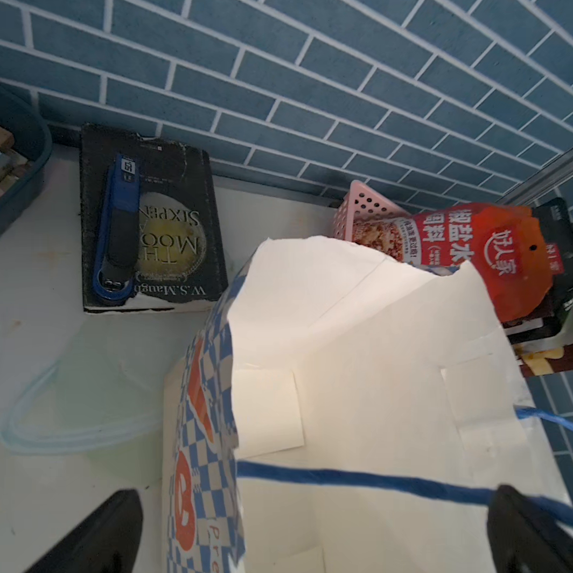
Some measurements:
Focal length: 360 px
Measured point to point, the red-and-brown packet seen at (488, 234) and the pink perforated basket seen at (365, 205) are 18 centimeters apart.
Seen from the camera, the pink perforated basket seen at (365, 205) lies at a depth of 57 centimeters.
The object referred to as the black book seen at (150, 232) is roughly 21 centimeters long.
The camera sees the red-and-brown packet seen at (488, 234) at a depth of 48 centimeters.
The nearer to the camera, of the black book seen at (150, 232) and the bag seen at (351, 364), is the bag.
